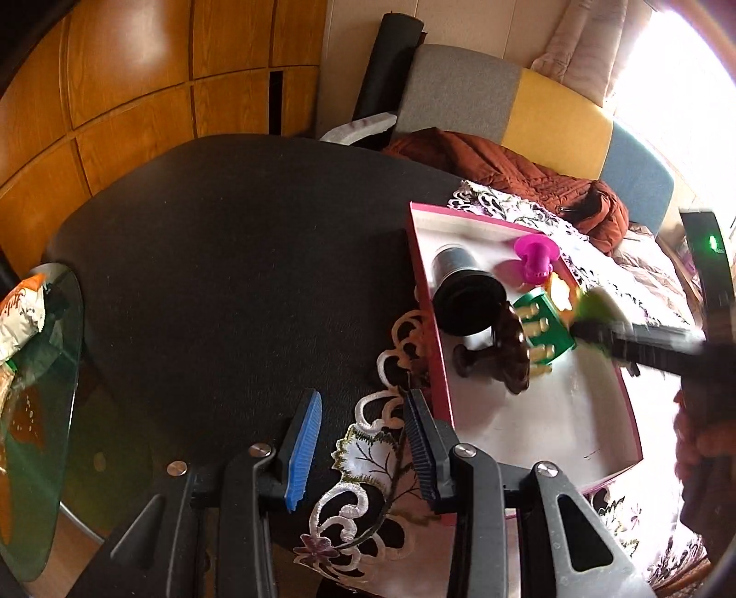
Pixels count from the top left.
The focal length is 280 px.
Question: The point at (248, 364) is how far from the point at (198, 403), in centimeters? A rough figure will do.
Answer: around 5 centimeters

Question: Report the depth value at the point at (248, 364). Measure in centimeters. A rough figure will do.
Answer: around 19 centimeters

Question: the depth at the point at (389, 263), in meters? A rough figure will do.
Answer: around 0.27 meters

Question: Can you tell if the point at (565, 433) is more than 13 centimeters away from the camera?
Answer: yes

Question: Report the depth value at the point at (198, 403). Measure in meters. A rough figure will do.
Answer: around 0.16 meters

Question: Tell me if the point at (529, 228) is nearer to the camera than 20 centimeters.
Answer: no

